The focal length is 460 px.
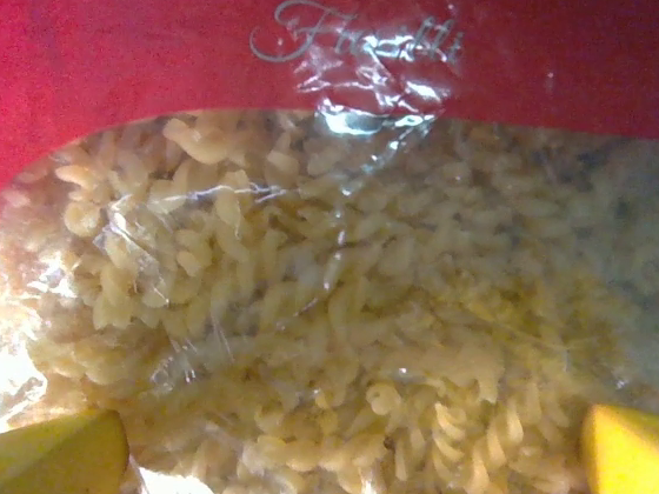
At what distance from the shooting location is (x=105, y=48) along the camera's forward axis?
7.3 centimetres

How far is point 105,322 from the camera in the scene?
85mm

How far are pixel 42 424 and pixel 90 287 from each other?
0.03 meters

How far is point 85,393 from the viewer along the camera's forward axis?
8.8cm

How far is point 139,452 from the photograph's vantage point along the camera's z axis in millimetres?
90

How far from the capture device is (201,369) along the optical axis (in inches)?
3.39

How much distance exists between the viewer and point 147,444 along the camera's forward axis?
90mm

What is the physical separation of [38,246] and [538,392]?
0.319ft

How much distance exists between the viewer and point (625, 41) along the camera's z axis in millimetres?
72

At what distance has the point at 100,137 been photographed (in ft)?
0.25

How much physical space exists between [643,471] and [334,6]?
88 millimetres

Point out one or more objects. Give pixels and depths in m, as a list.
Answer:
- red bag (343, 326): 0.083 m

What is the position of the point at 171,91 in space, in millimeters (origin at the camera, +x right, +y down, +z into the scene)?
(-24, -24, 72)

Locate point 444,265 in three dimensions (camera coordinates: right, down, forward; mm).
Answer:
(20, 3, 81)

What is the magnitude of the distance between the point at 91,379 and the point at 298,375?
0.129 ft
